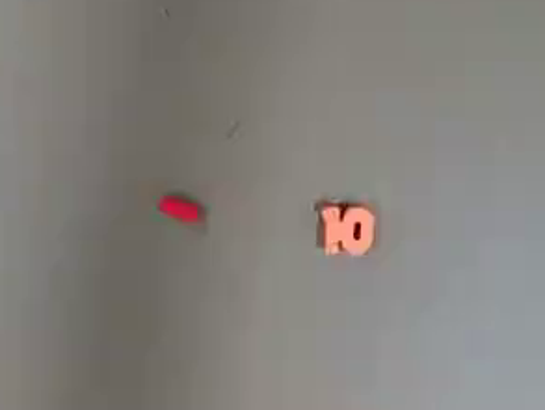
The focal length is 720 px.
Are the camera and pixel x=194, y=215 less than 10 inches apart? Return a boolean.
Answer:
False
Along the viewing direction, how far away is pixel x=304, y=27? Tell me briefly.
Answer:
I'd say 22.2 inches.
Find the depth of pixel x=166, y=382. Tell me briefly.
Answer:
23.3 inches from the camera.
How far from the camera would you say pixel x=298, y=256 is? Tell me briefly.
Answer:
Maybe 23.1 inches.
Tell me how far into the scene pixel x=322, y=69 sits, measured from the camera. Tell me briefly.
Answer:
22.4 inches or so.
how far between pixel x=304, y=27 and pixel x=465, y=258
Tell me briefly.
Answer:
Roughly 8.7 inches in a straight line.
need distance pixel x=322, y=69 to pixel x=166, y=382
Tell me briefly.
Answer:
It's about 11.1 inches.
